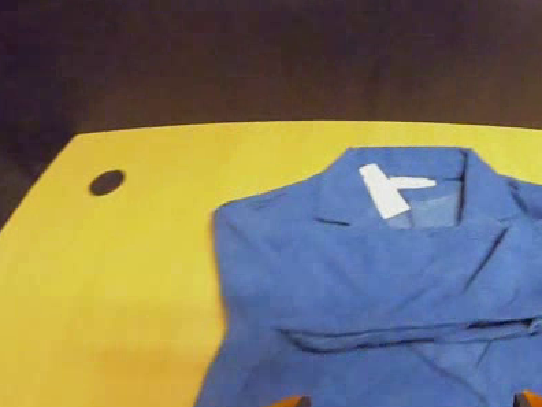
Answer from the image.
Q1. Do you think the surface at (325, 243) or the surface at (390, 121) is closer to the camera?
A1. surface at (325, 243)

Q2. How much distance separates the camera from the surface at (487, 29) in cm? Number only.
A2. 39.9

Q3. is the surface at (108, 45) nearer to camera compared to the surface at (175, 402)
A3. nope

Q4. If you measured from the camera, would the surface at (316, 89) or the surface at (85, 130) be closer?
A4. surface at (316, 89)

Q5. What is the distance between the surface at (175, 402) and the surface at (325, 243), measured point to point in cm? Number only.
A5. 20.8

